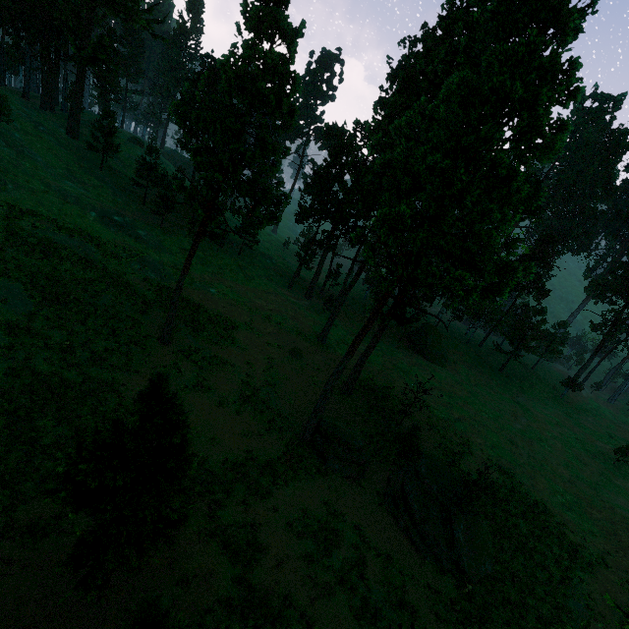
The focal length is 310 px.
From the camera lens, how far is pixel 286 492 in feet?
63.1

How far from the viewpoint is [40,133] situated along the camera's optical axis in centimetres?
4409

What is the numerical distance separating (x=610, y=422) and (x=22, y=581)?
267 feet

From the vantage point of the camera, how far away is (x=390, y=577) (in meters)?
17.4

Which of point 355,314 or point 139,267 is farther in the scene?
point 355,314

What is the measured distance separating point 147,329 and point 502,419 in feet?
149

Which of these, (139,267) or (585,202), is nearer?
(139,267)

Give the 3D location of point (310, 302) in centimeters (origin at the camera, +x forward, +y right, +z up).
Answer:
(5359, -75, 209)

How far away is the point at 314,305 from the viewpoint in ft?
175

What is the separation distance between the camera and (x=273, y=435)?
23172 millimetres

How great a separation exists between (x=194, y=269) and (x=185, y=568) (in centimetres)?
3317

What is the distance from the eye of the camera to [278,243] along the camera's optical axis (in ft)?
254

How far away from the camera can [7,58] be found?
65.0 metres

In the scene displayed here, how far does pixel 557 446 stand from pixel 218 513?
4684 cm

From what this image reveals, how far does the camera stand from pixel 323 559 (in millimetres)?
16125

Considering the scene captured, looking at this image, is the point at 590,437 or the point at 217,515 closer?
the point at 217,515

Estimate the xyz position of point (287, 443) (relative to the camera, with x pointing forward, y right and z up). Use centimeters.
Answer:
(2306, -198, -948)

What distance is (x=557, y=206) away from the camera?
6825cm

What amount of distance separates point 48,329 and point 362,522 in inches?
924

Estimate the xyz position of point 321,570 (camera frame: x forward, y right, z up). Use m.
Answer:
(15.62, 0.37, -12.72)

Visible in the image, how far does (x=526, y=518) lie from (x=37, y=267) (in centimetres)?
4371

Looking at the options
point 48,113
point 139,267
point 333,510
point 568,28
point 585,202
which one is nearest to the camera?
point 568,28

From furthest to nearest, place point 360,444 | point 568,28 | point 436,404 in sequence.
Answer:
point 436,404
point 360,444
point 568,28
